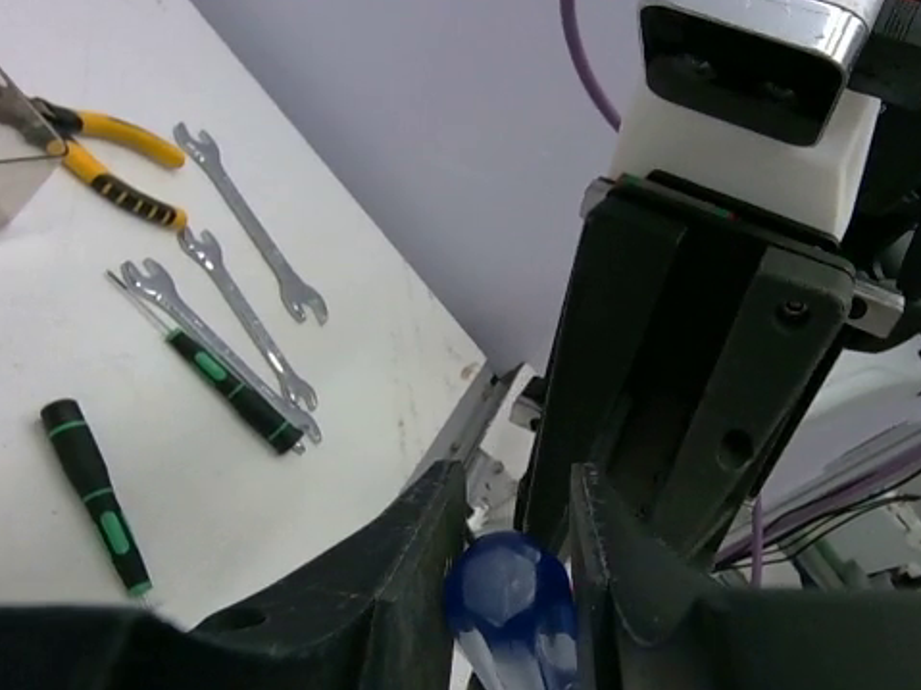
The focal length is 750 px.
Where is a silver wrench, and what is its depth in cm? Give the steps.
Position in the image: (202, 246)
Edges: (188, 228), (312, 408)
Size in the image = √((312 − 188)² + (408 − 228)²) = 219 px
Actual size ≈ 14.8 cm
Distance = focal length × actual size ÷ size in the image = 750 × 14.8 ÷ 219 = 50.7 cm
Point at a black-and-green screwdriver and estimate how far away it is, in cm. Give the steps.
Position in the image: (258, 414)
Edges: (125, 296), (301, 451)
Size in the image = √((301 − 125)² + (451 − 296)²) = 235 px
Actual size ≈ 13.5 cm
Distance = focal length × actual size ÷ size in the image = 750 × 13.5 ÷ 235 = 43.1 cm
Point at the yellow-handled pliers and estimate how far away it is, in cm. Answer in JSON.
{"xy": [160, 212], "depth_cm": 47.7}
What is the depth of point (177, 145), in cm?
54.9
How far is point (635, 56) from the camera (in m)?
0.678
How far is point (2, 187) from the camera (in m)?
0.354
